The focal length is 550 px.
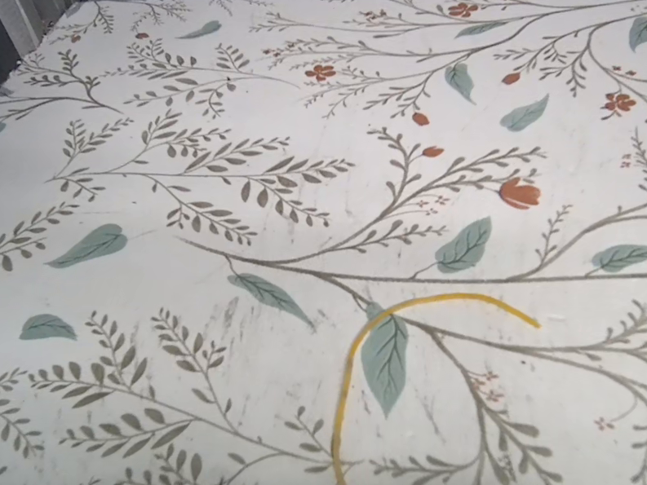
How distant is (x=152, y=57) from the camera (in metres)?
0.331

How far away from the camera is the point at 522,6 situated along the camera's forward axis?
31.9cm

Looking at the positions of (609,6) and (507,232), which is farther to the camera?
(609,6)

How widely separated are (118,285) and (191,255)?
2.9 cm

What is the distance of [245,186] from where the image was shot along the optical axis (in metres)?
0.243

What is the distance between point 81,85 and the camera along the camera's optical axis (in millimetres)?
317

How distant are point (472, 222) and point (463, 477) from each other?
3.79 inches

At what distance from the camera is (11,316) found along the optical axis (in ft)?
0.680

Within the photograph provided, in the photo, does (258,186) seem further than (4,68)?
No

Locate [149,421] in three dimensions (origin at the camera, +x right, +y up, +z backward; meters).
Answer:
(-0.055, -0.054, -0.170)

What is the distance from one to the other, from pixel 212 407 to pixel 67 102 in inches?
8.25

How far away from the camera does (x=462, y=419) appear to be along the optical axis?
159 millimetres

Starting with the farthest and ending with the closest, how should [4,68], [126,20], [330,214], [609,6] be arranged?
[4,68], [126,20], [609,6], [330,214]

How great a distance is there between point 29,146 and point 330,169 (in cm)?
15.6

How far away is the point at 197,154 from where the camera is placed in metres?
0.263

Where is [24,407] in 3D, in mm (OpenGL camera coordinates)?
(-99, -52, -179)

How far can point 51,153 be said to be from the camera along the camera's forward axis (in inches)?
10.88
